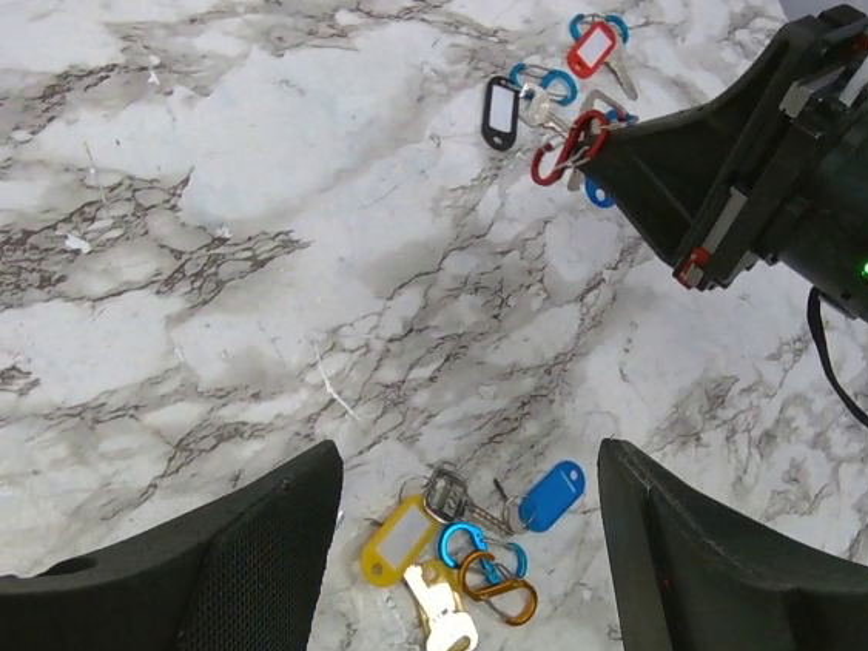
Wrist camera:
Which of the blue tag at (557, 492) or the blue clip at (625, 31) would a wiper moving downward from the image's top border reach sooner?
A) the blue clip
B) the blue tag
A) the blue clip
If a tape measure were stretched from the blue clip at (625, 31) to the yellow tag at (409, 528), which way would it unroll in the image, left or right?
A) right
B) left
B) left
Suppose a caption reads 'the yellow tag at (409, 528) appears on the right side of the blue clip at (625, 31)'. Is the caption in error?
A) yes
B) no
A) yes
